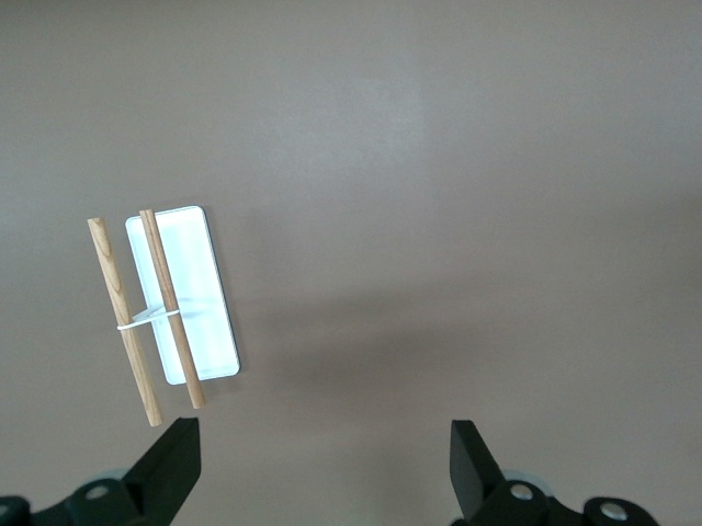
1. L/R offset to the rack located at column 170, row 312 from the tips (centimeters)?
left: 20.1 cm
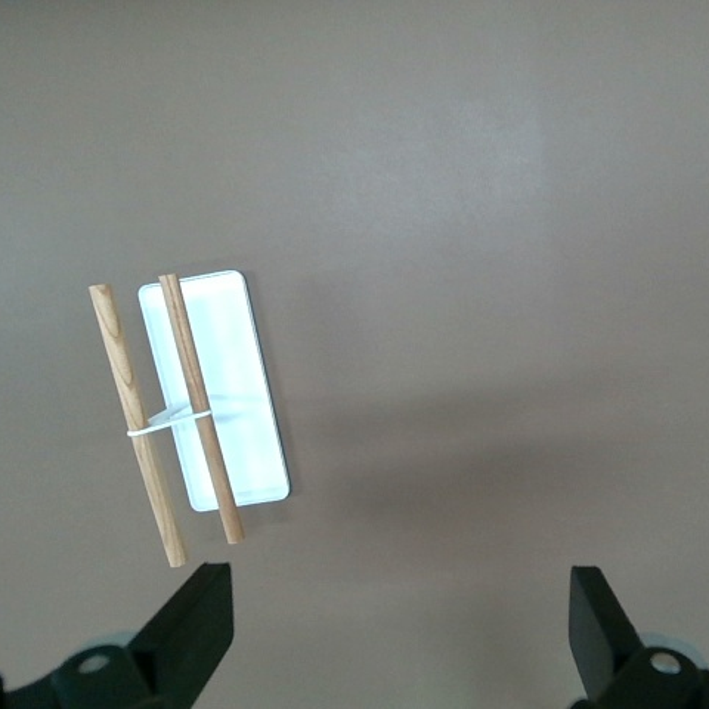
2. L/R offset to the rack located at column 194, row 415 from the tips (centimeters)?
left: 19.9 cm
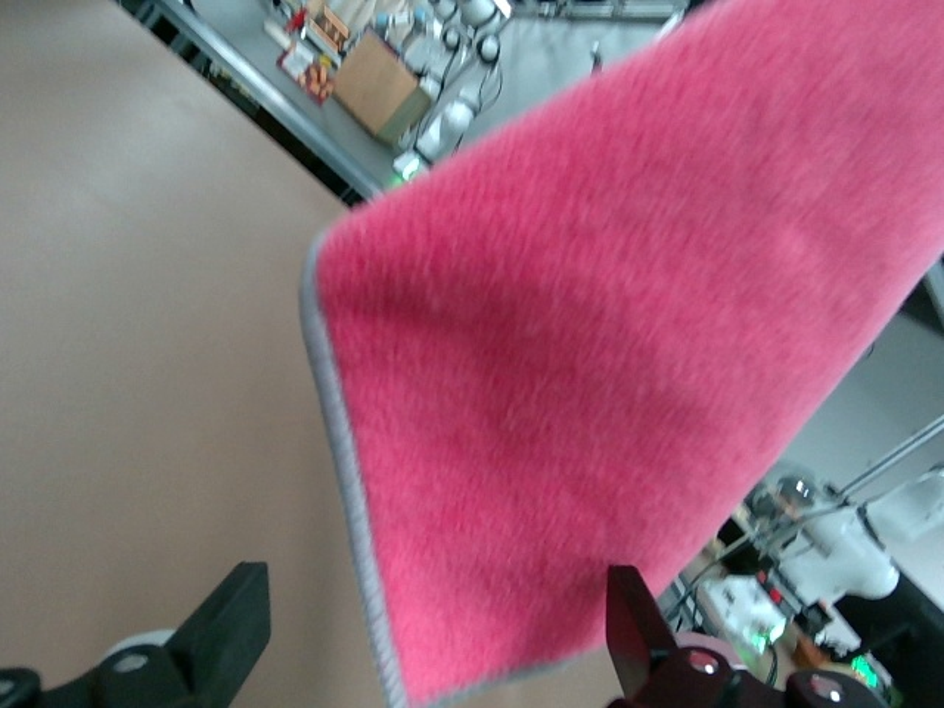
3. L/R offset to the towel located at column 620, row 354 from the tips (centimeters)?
right: 4.4 cm
